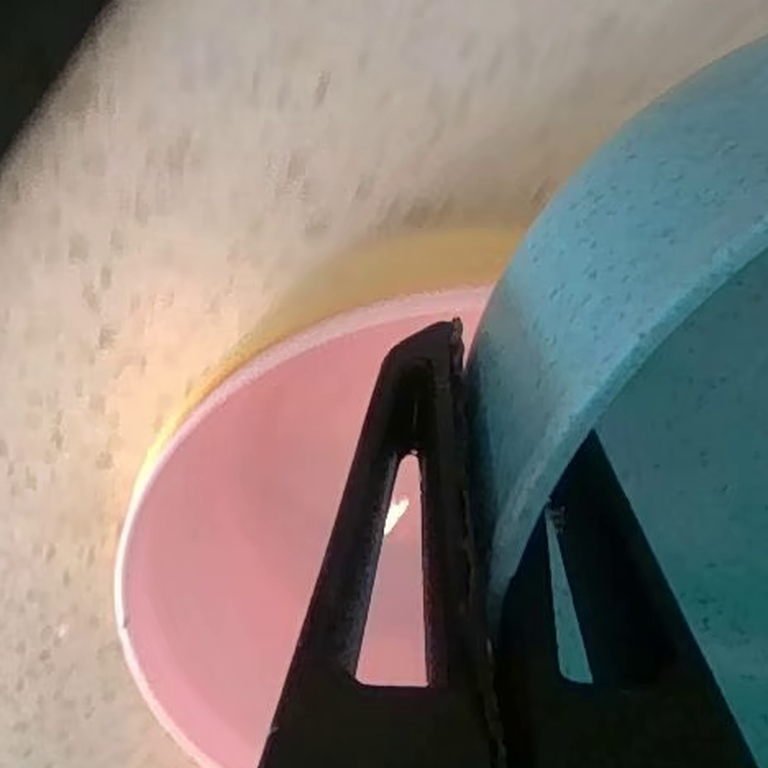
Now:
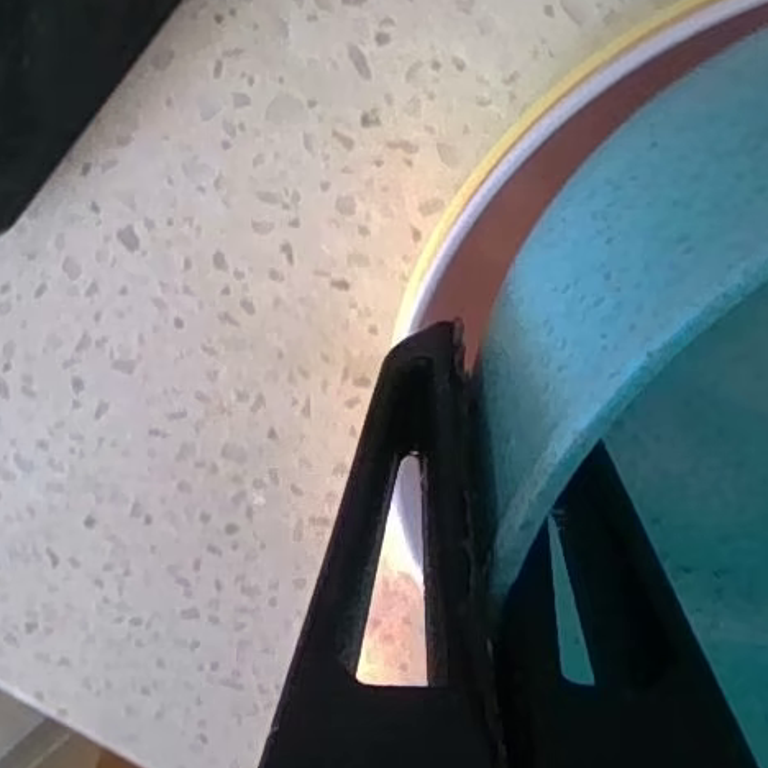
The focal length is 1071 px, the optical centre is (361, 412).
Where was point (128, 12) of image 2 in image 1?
out of view
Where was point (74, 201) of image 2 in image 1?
out of view
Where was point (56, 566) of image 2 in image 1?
out of view
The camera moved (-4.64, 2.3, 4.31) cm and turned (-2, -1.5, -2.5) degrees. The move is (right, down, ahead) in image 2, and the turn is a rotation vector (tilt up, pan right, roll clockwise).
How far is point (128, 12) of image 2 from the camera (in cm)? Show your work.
In image 1: out of view, so can't triangulate
Estimated depth ~ 16.0 cm
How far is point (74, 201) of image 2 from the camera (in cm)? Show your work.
In image 1: out of view, so can't triangulate
Estimated depth ~ 18.3 cm
